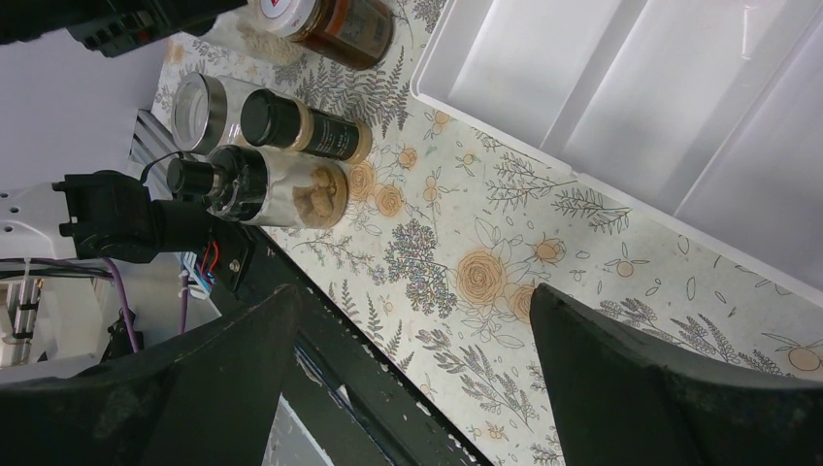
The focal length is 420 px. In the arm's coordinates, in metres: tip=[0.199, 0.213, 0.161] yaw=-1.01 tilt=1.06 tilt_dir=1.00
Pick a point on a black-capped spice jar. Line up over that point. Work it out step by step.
Black-capped spice jar: pixel (289, 126)
Where the gripper would land: (560, 272)
Error right in the picture ≈ -0.163 m
Error up in the picture ≈ 0.103 m
Picture right, in the arm's axes = (cos(yaw), sin(yaw)) = (cos(-1.01), sin(-1.01)) = (0.532, -0.847)
Picture up, in the arm's axes = (-sin(yaw), cos(yaw)) = (0.847, 0.532)
Move = error right · picture right + error up · picture up = -0.163 · (0.532, -0.847) + 0.103 · (0.847, 0.532) = (0.001, 0.193) m
New position = tip + move = (0.199, 0.213) + (0.001, 0.193) = (0.200, 0.406) m
Distance to move = √(0.001² + 0.193²) = 0.193 m
Lined up already (within 0.02 m)? 0.193 ≥ 0.02, so no
